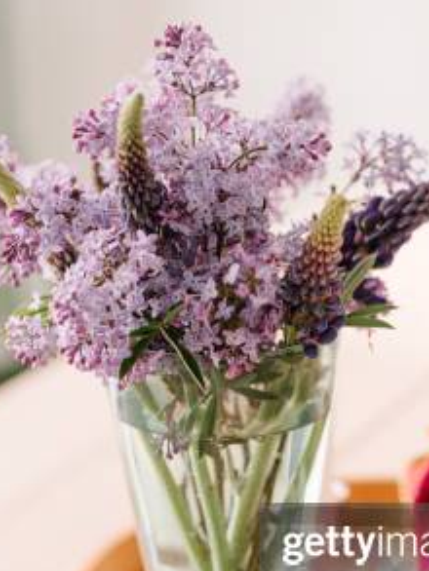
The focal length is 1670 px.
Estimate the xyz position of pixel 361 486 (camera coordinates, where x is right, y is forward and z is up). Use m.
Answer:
(0.12, 1.38, -0.17)

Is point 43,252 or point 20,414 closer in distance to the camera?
point 43,252

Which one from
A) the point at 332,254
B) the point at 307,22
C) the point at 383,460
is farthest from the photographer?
the point at 307,22

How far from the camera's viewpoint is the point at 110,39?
4.00m

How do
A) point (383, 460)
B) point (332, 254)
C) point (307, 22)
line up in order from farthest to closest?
point (307, 22) → point (383, 460) → point (332, 254)

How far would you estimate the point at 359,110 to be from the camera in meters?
3.72

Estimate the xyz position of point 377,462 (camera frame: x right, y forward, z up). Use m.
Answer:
(0.15, 1.51, -0.16)

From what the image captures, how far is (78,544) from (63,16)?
108 inches

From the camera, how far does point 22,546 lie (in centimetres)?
140

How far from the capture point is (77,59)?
159 inches

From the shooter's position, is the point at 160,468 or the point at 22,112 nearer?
the point at 160,468

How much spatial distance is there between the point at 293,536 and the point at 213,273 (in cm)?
22

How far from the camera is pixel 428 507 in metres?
1.20

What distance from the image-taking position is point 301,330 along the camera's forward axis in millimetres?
976

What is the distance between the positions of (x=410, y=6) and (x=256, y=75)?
0.42 meters

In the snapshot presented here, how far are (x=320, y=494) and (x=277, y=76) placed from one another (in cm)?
278

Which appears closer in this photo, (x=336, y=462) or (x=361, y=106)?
(x=336, y=462)

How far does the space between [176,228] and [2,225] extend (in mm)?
125

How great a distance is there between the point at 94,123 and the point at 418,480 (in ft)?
1.35

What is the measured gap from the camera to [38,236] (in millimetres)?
947

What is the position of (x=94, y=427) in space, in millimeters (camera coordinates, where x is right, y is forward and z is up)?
(-117, 1626, -138)

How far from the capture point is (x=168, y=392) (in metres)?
1.02

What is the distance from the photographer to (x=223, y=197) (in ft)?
3.07
